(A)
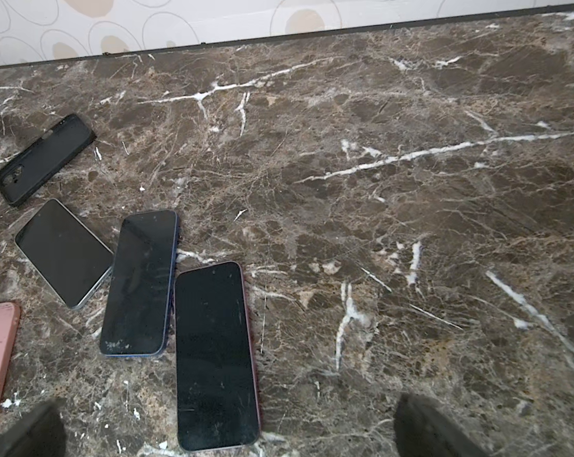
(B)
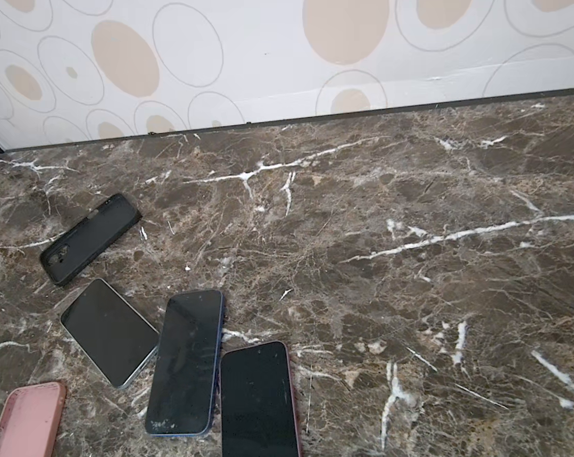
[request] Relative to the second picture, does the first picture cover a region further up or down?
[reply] down
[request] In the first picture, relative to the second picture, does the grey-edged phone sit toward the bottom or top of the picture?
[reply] top
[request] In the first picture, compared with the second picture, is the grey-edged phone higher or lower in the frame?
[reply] higher
